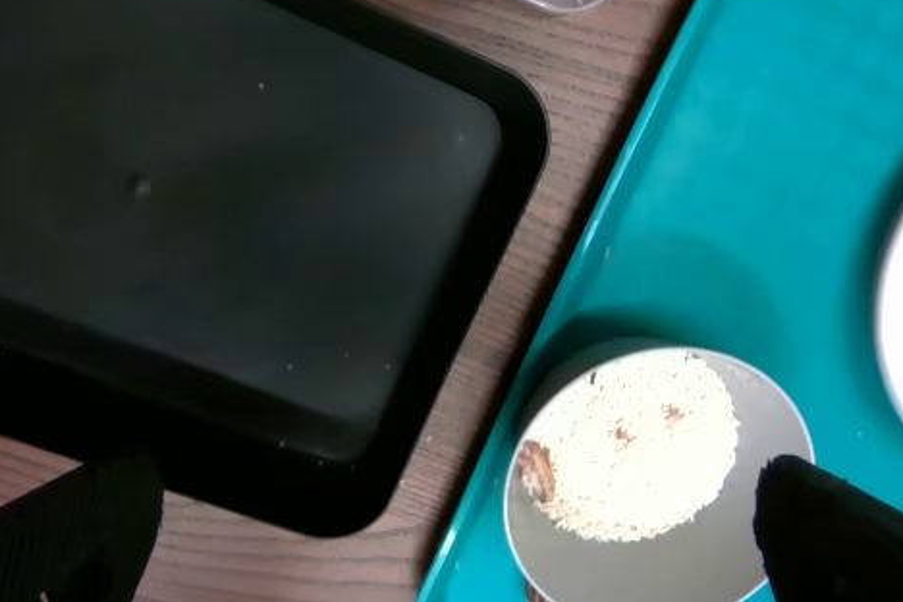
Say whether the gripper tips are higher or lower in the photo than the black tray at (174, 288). Lower.
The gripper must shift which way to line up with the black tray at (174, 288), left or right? left
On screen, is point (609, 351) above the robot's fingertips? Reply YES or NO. YES.
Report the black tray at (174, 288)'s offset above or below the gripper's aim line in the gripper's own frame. Down 4.9 centimetres.
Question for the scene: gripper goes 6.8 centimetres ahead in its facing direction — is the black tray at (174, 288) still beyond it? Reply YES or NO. YES.
